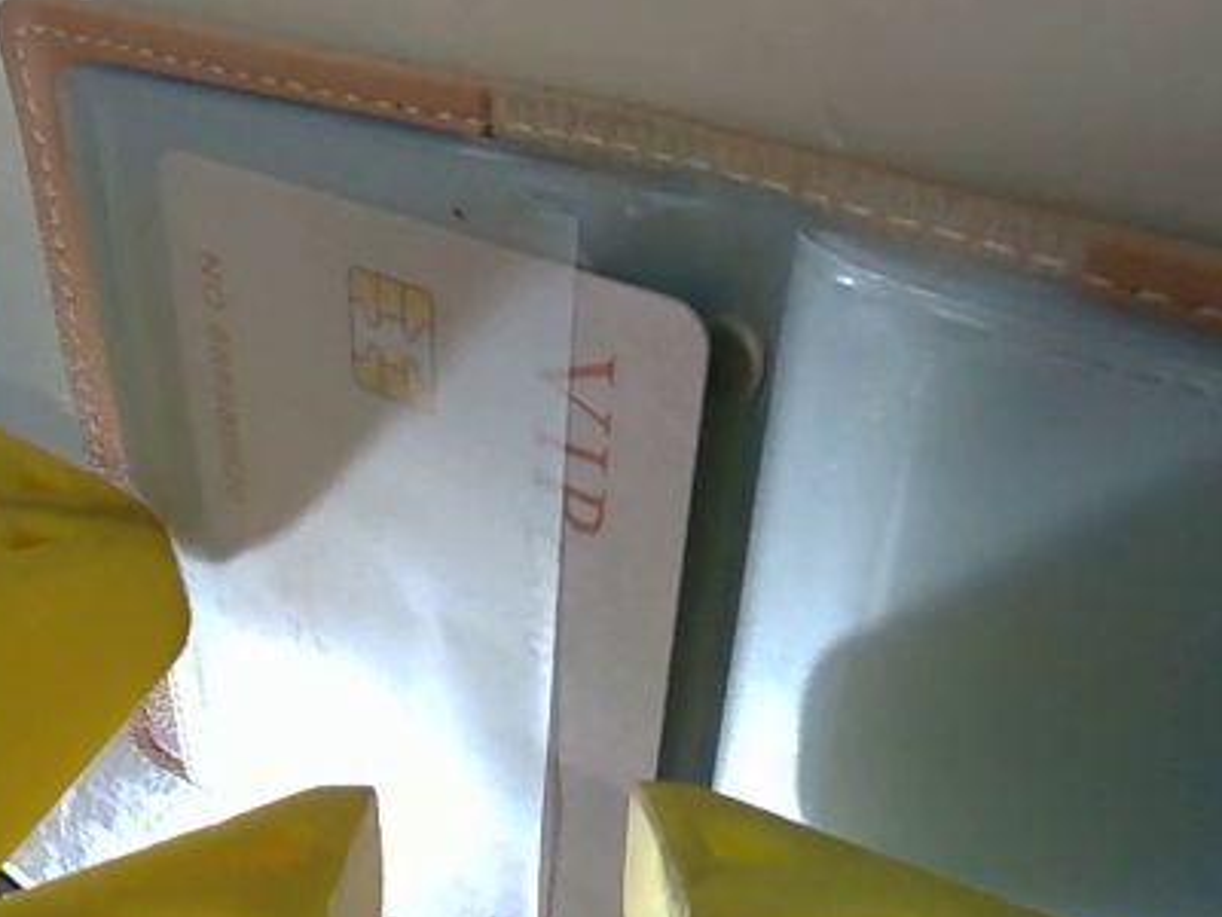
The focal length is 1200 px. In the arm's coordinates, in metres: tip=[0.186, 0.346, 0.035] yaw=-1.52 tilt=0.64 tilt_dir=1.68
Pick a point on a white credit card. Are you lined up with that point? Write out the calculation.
White credit card: pixel (438, 570)
Where the gripper would land if lowered straight down: (610, 734)
Offset right in the image: about -0.019 m
Offset up in the image: about 0.009 m
Image right, in the arm's axes = (cos(yaw), sin(yaw)) = (cos(-1.52), sin(-1.52)) = (0.051, -0.999)
Image up, in the arm's axes = (-sin(yaw), cos(yaw)) = (0.999, 0.051)
Move = offset right * image right + offset up * image up = -0.019 * (0.051, -0.999) + 0.009 * (0.999, 0.051) = (0.008, 0.019) m
Goal = tip + move = (0.186, 0.346) + (0.008, 0.019) = (0.194, 0.365) m
Length of the move = sqrt(0.008^2 + 0.019^2) = 0.021 m
Lined up (within 0.02 m)? 0.021 >= 0.02, so no
